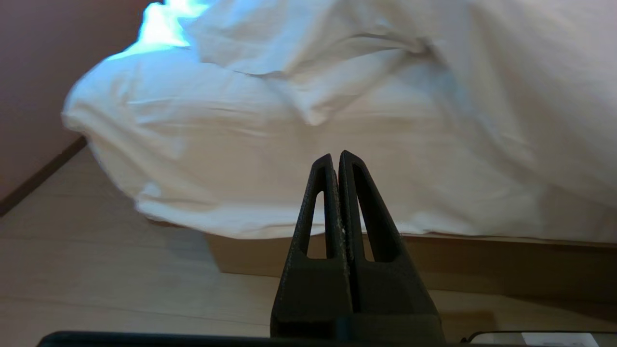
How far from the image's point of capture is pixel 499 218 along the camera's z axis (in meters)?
0.483

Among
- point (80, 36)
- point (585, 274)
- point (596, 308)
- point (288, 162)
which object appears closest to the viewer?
point (288, 162)

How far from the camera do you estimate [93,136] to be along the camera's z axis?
1.817 ft

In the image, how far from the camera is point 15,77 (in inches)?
45.81

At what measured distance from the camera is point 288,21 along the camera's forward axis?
0.465 meters

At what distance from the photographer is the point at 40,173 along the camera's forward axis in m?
1.227

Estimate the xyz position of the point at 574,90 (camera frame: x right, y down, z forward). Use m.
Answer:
(0.275, -0.090, 0.320)

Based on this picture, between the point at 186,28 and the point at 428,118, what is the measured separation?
16.65 inches

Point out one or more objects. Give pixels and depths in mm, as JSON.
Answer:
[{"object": "bed", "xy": [482, 260], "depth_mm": 644}]

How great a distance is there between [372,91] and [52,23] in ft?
5.046

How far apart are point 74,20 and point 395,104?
1633 millimetres

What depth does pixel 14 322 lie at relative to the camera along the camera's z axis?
826mm

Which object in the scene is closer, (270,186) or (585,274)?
(270,186)

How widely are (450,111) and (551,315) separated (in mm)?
625

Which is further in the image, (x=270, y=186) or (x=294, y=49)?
(x=270, y=186)

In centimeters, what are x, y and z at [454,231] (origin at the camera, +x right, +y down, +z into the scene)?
(24.3, 9.1, 51.9)

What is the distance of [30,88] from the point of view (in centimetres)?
121.3

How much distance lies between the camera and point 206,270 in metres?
0.880
